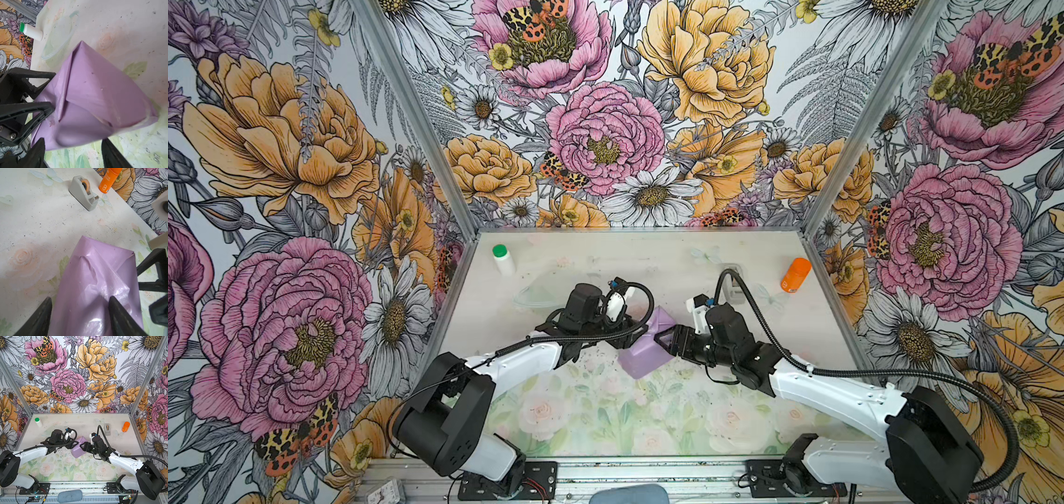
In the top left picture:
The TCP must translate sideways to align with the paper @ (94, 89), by 1.7 centimeters to the right.
